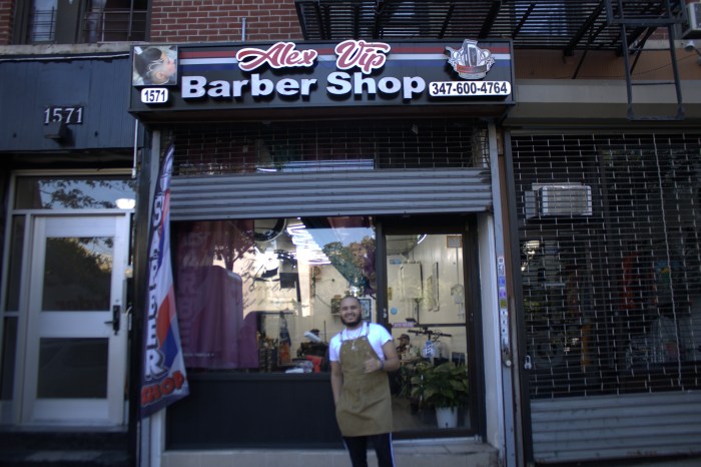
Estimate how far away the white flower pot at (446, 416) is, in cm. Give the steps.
Edge pixels: (436, 417), (458, 417)
Physical size ≈ 23.2 cm
Apparent size = 458 − 436 = 22 px
Focal length ≈ 490 px
Depth = focal length × physical size / apparent size = 490 × 23.2 / 22 = 516.7 cm
